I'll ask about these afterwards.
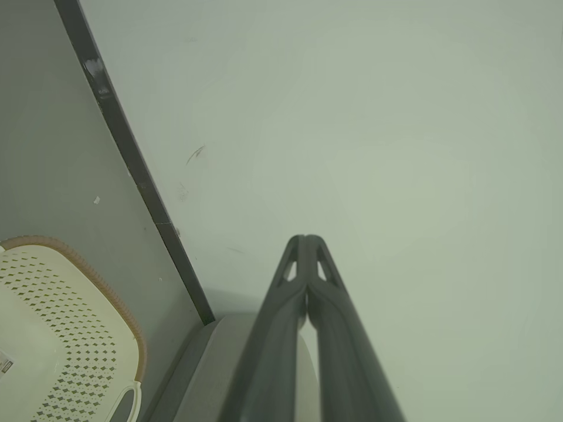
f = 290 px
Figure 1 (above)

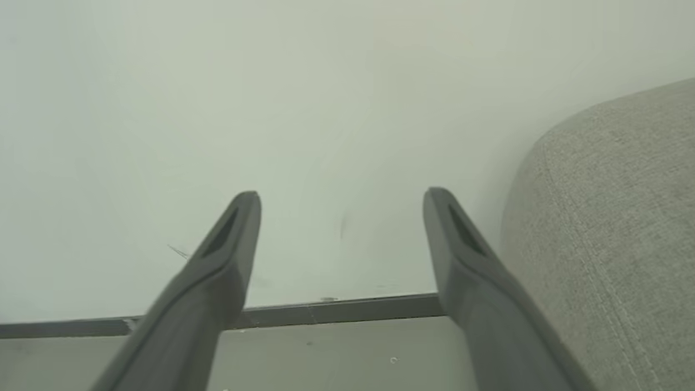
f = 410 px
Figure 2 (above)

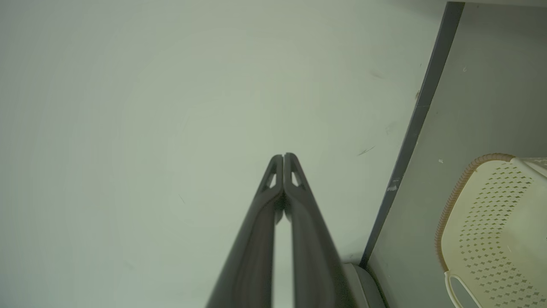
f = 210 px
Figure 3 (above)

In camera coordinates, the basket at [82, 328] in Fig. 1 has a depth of 44.1 centimeters.
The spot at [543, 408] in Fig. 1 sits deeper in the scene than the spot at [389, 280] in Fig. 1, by 10.8 centimeters.
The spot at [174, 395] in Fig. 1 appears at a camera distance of 62.4 centimeters.
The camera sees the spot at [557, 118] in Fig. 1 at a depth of 40.5 centimeters.
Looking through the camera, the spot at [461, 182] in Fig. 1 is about 50.4 centimeters away.
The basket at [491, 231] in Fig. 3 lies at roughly 39.6 centimeters from the camera.
